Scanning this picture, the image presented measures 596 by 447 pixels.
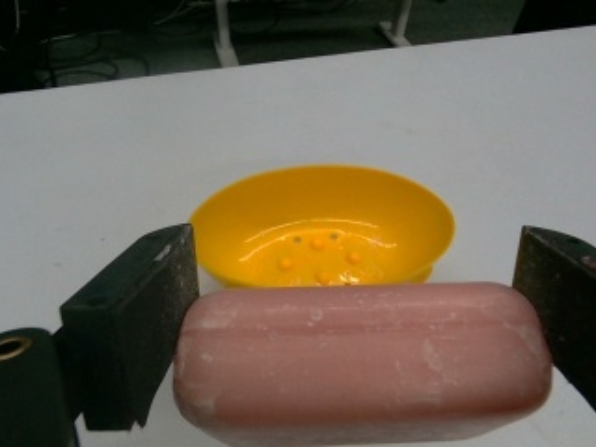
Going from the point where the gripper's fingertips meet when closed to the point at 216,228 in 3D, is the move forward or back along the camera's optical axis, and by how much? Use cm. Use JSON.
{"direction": "forward", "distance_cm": 8.8}

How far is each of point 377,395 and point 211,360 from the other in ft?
0.093

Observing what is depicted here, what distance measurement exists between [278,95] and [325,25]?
1.657m

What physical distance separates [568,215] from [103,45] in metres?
1.783

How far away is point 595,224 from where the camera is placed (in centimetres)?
27.2

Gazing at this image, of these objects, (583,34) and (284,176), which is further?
(583,34)

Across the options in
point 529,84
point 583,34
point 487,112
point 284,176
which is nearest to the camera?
point 284,176

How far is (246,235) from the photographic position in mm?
213

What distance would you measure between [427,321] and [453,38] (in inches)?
80.98

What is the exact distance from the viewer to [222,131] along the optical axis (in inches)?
12.32

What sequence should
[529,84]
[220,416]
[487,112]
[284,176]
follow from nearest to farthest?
1. [220,416]
2. [284,176]
3. [487,112]
4. [529,84]

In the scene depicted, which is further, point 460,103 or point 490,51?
point 490,51

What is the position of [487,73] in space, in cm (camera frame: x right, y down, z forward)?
(18.6, -14.7, 38.8)

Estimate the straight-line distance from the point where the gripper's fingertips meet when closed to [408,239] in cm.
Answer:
11.0

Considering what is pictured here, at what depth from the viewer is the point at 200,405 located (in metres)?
0.067

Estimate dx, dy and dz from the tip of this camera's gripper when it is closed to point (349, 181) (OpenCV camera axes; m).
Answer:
(0.013, -0.030, 0.104)

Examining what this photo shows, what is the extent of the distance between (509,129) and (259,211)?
24.4cm

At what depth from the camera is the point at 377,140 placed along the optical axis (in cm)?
31.5

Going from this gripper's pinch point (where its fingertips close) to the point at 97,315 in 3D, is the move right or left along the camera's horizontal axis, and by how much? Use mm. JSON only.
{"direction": "left", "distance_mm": 44}

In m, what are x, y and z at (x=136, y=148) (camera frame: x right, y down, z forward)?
(-0.116, -0.054, 0.296)

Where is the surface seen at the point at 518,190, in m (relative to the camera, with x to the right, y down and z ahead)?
(0.162, -0.024, 0.289)

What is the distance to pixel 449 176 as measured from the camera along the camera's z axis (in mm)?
295

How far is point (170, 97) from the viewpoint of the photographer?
0.336 metres

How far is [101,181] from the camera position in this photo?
27.5cm

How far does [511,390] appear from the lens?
0.066 metres

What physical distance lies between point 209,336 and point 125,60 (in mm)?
1743

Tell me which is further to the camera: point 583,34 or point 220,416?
point 583,34
